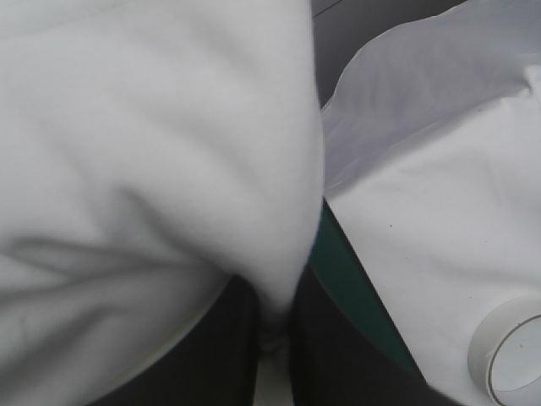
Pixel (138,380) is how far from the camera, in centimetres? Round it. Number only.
7
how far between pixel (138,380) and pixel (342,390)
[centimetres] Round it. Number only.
3
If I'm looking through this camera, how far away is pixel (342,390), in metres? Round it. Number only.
0.06
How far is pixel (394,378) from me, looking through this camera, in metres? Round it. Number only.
0.07
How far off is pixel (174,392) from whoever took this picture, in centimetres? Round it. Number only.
6
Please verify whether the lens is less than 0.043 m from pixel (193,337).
no
